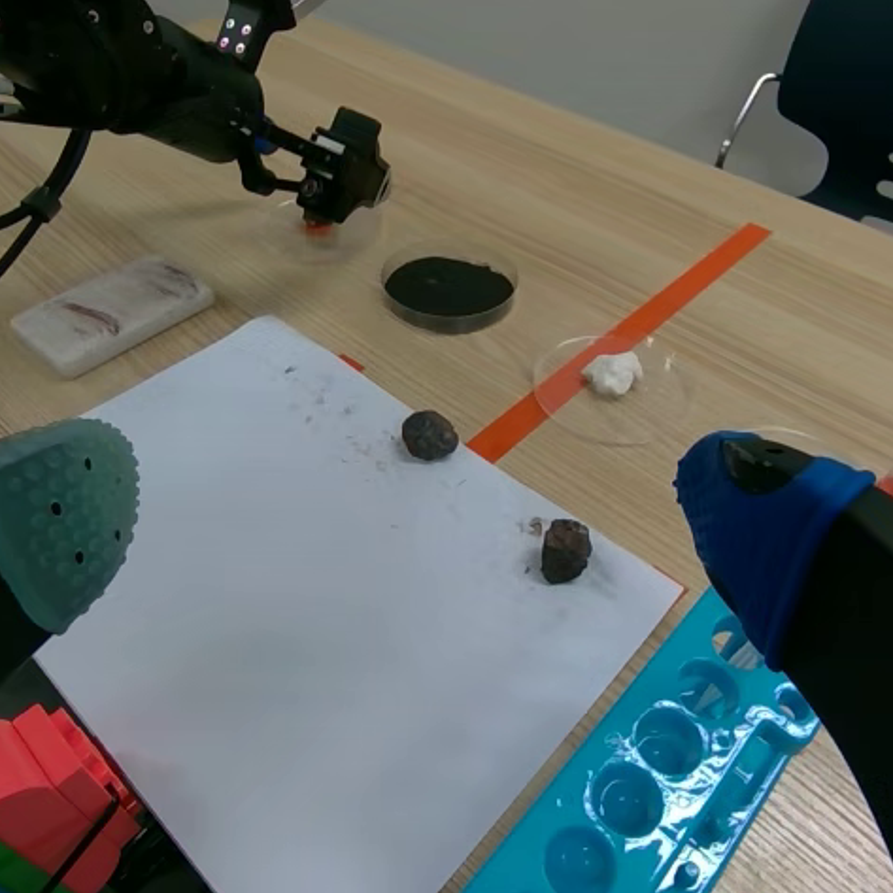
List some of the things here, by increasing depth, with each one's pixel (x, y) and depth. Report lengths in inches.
red plastic block: [38, 731]; 10.4 in
dark brown rock: [567, 544]; 13.1 in
dark brown rock: [427, 435]; 15.0 in
white lump: [610, 376]; 16.7 in
clear petri dish: [659, 399]; 16.9 in
petri dish with black powder: [444, 286]; 19.4 in
clear petri dish: [361, 231]; 21.3 in

